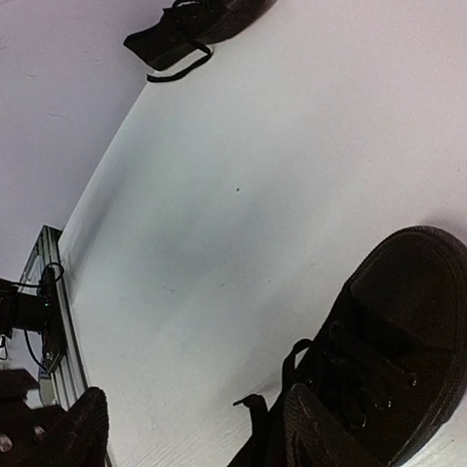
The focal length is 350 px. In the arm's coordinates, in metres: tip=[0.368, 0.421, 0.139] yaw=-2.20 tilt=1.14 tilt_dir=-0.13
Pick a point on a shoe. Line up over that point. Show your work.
Shoe: at (381, 377)
Spot straight below the gripper: (333, 386)
Error right in the image ≈ 0.025 m
Error up in the image ≈ 0.001 m
Image right, in the arm's axes = (cos(yaw), sin(yaw)) = (cos(-2.20), sin(-2.20)) = (-0.589, -0.808)
Image up, in the arm's axes = (-sin(yaw), cos(yaw)) = (0.808, -0.589)
Move = error right × image right + error up × image up = 0.025 × (-0.589, -0.808) + 0.001 × (0.808, -0.589) = (-0.014, -0.021) m
Target = tip + move = (0.368, 0.421) + (-0.014, -0.021) = (0.354, 0.400) m
Length of the move = √((-0.014)² + (-0.021)²) = 0.025 m
Lined up already (within 0.02 m)? 0.025 ≥ 0.02, so no
